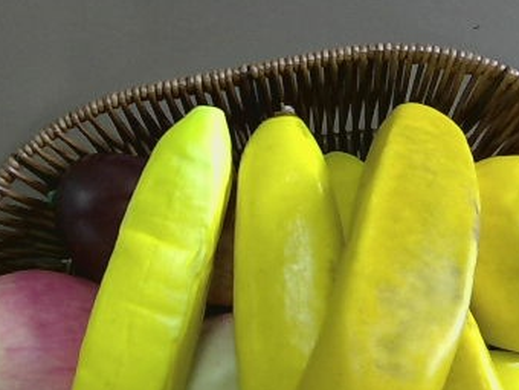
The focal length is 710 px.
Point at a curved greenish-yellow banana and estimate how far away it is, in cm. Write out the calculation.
Location: (145, 320)
Opposite edges: (98, 292), (202, 316)
Span in pixels = √((202 − 98)² + (316 − 292)²) = 107 px
Physical span ≈ 3.7 cm
Depth = focal length × physical span ÷ span in pixels = 710 × 3.7 ÷ 107 = 24.6 cm
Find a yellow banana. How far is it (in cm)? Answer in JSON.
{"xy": [287, 224], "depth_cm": 24.1}
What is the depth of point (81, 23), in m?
0.358
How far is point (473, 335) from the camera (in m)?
0.237
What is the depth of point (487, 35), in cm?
33.8
